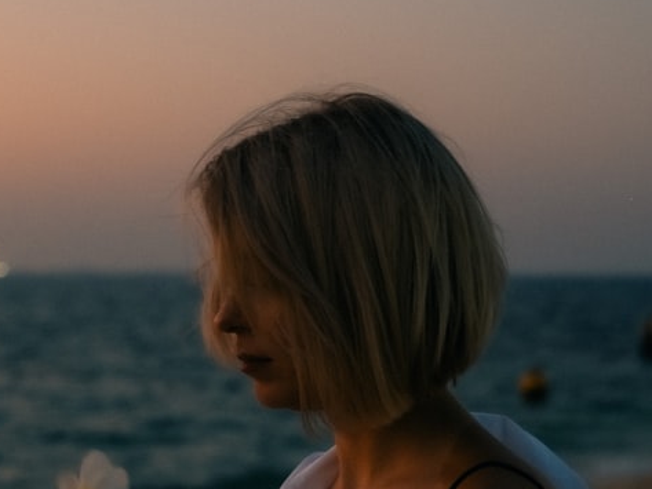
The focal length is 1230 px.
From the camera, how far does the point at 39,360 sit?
5280cm

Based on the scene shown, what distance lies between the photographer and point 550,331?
260 feet

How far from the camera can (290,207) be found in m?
1.50

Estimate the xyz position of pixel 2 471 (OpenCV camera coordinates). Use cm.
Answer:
(-595, 418, 2242)

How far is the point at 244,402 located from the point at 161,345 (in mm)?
30658

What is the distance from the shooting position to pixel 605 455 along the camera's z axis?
82.1 ft

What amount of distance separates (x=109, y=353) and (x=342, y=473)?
2251 inches

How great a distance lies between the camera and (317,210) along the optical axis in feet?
4.86

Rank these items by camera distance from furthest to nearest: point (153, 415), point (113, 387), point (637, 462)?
point (113, 387), point (153, 415), point (637, 462)

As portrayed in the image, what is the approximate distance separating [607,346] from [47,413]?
127ft

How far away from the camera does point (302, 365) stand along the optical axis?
1543 millimetres

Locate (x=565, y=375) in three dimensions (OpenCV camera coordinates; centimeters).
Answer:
(930, 508, 4764)

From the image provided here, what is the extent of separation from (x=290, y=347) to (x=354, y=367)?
100mm

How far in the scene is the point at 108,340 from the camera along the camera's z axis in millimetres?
67145

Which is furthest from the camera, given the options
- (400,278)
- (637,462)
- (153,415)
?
(153,415)

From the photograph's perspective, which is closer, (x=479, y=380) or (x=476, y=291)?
(x=476, y=291)

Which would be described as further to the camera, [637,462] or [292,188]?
[637,462]

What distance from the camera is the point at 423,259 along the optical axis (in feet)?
4.84

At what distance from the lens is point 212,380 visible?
141 feet

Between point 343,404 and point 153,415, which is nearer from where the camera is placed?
point 343,404

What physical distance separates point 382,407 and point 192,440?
25.8 m

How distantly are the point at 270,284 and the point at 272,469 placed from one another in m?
20.9

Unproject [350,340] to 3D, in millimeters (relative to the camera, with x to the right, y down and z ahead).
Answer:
(30, 118, 1496)
